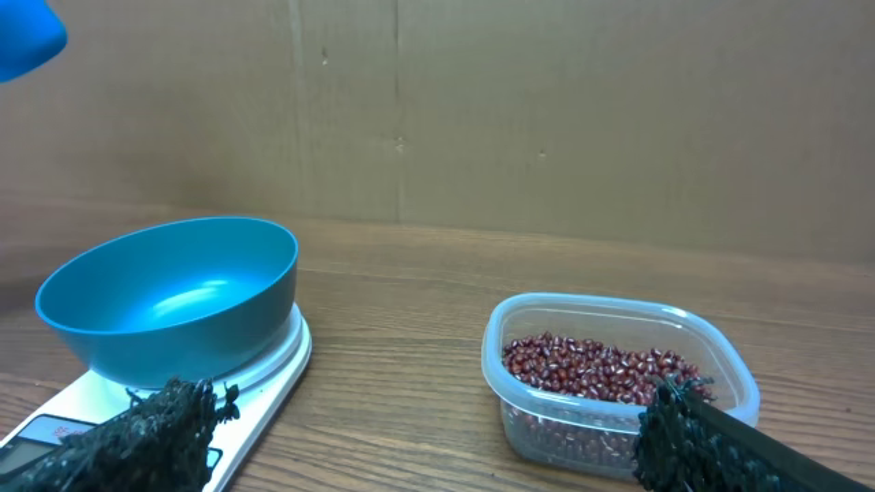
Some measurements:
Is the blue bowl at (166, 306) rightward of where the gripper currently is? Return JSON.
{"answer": false}

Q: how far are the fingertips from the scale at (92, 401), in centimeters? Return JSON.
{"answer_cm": 32.8}

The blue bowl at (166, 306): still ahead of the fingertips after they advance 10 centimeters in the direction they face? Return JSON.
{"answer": true}

